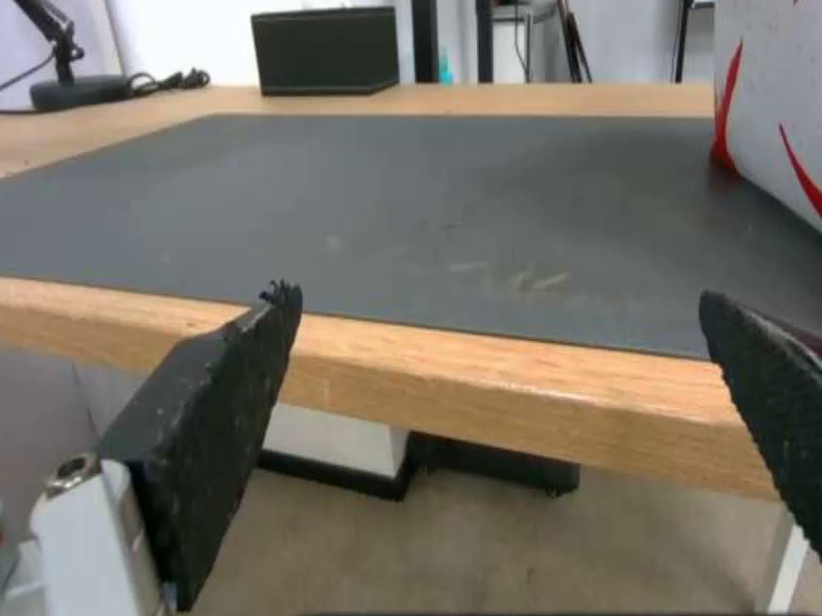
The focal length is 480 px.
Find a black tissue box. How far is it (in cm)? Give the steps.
Location: (339, 51)
Edges: (256, 56), (397, 49)
Apparent span = sqrt((397 - 256)**2 + (56 - 49)**2) = 141 px
True span ~ 22.7 cm
Depth = focal length * true span / apparent span = 480 * 22.7 / 141 = 77.3 cm
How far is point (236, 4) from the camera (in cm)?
90.3
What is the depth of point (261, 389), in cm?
10.6
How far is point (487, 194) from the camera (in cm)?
34.5
